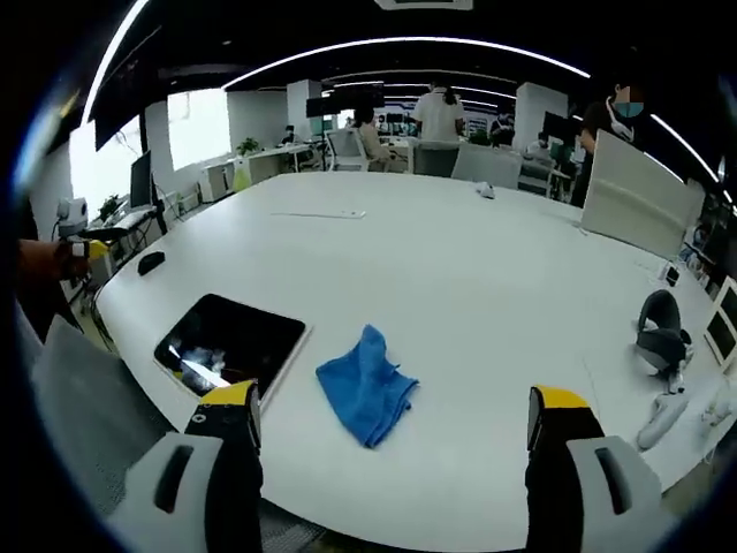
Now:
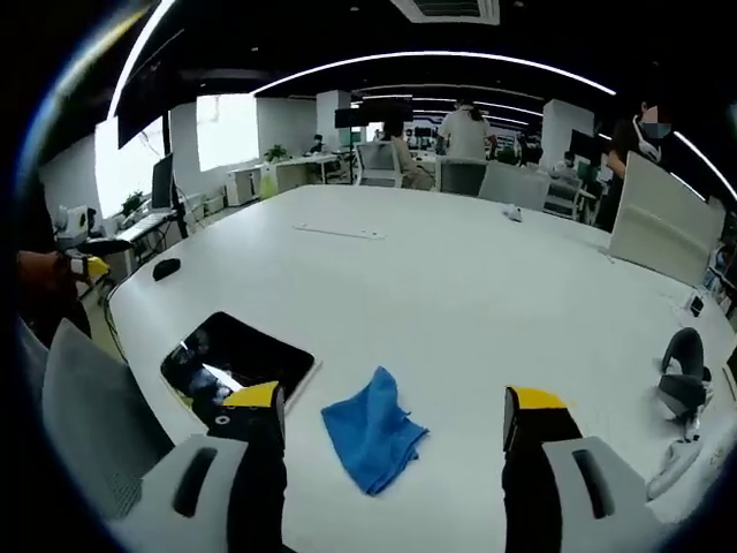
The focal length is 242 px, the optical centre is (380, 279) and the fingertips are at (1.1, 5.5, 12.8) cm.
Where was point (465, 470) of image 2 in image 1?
[458, 417]
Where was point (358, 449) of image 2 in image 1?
[353, 401]
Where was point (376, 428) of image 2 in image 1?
[369, 378]
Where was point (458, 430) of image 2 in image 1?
[446, 380]
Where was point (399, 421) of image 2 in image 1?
[388, 374]
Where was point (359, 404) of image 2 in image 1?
[351, 362]
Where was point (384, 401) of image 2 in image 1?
[373, 355]
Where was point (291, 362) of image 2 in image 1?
[283, 332]
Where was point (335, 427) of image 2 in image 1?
[330, 384]
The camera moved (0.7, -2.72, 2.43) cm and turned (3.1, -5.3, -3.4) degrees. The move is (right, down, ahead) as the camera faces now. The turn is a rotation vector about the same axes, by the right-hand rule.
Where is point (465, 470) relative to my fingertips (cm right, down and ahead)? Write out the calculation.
Same point in image 1: (458, 417)
Lens distortion: too large to triangulate
Depth ≈ 16.3 cm
Right of the camera ≈ 8.0 cm
Down from the camera ≈ 17.9 cm
Offset = (right, down, depth) − fingertips = (8.0, 17.9, 16.3) − (1.1, 5.5, 12.8) = (6.9, 12.4, 3.5) cm
Would closing now pinch that exact spot? no
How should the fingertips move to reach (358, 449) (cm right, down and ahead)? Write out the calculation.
Same point in image 1: (353, 401)
Lens distortion: too large to triangulate
Depth ≈ 17.6 cm
Right of the camera ≈ -1.9 cm
Down from the camera ≈ 15.2 cm
Offset = (right, down, depth) − fingertips = (-1.9, 15.2, 17.6) − (1.1, 5.5, 12.8) = (-3.0, 9.7, 4.8) cm
Would closing now pinch that exact spot? no
